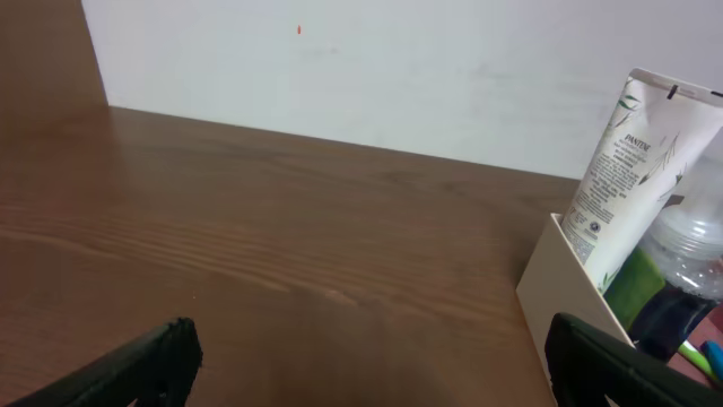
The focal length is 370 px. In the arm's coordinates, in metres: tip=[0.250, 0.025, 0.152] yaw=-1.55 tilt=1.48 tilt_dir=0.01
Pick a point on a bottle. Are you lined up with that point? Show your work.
Bottle: at (689, 244)
Going straight down, the gripper lands: below the image
Error right in the image ≈ 0.226 m
Error up in the image ≈ 0.132 m
Image right, in the arm's axes = (cos(yaw), sin(yaw)) = (cos(-1.55), sin(-1.55)) = (0.021, -1.000)
Image up, in the arm's axes = (-sin(yaw), cos(yaw)) = (1.000, 0.021)
Move = error right × image right + error up × image up = 0.226 × (0.021, -1.000) + 0.132 × (1.000, 0.021) = (0.137, -0.223) m
Target = tip + move = (0.250, 0.025) + (0.137, -0.223) = (0.387, -0.198) m
Length of the move = √(0.137² + (-0.223)²) = 0.262 m
Lined up (within 0.02 m)? 0.262 ≥ 0.02, so no
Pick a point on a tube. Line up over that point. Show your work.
Tube: at (621, 170)
Going straight down, the gripper lands: below the image
Error right in the image ≈ 0.177 m
Error up in the image ≈ 0.161 m
Image right, in the arm's axes = (cos(yaw), sin(yaw)) = (cos(-1.55), sin(-1.55)) = (0.021, -1.000)
Image up, in the arm's axes = (-sin(yaw), cos(yaw)) = (1.000, 0.021)
Move = error right × image right + error up × image up = 0.177 × (0.021, -1.000) + 0.161 × (1.000, 0.021) = (0.165, -0.174) m
Target = tip + move = (0.250, 0.025) + (0.165, -0.174) = (0.415, -0.149) m
Length of the move = √(0.165² + (-0.174)²) = 0.240 m
Already lined up (within 0.02 m)? 0.240 ≥ 0.02, so no
